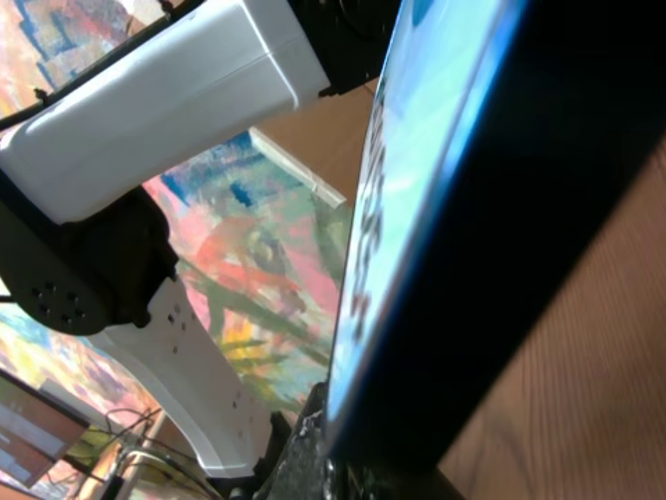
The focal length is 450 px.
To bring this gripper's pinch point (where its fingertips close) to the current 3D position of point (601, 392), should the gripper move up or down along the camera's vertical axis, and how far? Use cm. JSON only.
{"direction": "down", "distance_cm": 7.6}

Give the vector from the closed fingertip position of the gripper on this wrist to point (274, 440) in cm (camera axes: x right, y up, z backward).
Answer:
(-5.8, -15.1, -34.3)

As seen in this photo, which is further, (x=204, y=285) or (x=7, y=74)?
(x=204, y=285)

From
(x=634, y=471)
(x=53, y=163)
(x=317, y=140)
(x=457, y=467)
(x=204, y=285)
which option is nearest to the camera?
(x=53, y=163)

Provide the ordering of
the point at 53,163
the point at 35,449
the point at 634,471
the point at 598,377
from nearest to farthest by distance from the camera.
the point at 53,163 → the point at 634,471 → the point at 598,377 → the point at 35,449

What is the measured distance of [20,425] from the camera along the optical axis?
1550mm

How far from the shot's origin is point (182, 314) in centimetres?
36.7

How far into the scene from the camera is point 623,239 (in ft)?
1.366

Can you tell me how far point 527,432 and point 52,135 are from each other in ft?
1.325

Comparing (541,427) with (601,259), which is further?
(601,259)

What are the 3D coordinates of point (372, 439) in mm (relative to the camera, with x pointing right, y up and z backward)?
(5, -25, -60)

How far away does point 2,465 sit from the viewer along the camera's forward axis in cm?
186.4

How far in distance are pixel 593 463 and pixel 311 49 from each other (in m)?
0.335

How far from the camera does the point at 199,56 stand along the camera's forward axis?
7.74 inches

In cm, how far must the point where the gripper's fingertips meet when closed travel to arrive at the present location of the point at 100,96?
20.3

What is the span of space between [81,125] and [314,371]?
1164 millimetres

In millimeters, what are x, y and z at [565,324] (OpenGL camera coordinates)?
(216, -69, -414)

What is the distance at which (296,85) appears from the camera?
0.625ft

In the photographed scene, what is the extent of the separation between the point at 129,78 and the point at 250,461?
341 mm

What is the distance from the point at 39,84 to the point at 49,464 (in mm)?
1530

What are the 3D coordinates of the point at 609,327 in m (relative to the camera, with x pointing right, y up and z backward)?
(0.233, -0.065, -0.374)

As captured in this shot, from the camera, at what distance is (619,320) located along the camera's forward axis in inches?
14.60

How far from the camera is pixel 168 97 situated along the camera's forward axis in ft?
0.693

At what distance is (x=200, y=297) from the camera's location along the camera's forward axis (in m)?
1.210

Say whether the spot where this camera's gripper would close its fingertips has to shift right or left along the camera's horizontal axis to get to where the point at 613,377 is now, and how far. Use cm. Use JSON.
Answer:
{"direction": "right", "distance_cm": 21.7}

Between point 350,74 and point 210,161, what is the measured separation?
2.596ft

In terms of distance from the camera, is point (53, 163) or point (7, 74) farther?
point (7, 74)
